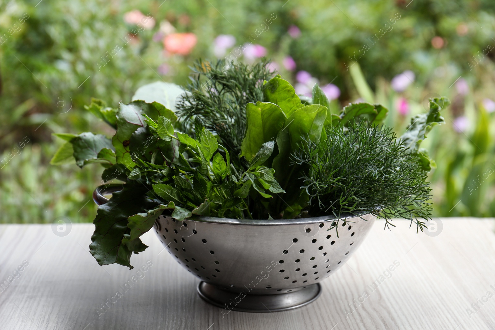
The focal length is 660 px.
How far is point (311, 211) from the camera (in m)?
0.689
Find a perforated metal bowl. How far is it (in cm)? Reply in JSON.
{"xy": [261, 257], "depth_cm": 64.8}
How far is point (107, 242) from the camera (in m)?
0.656
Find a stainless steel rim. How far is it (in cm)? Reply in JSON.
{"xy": [231, 221], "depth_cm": 62.2}
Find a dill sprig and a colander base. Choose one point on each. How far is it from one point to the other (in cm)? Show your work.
Dill sprig: pixel (365, 175), depth ≈ 64.4 cm
Colander base: pixel (258, 299), depth ≈ 70.7 cm
Difference in the image plane ≈ 17.0 cm
Depth difference = 70.7 − 64.4 = 6.3 cm
Straight-line distance = √(difference in the image plane² + depth difference²) = √(17.0² + 6.3²) = 18.1 cm
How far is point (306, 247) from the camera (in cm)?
64.9
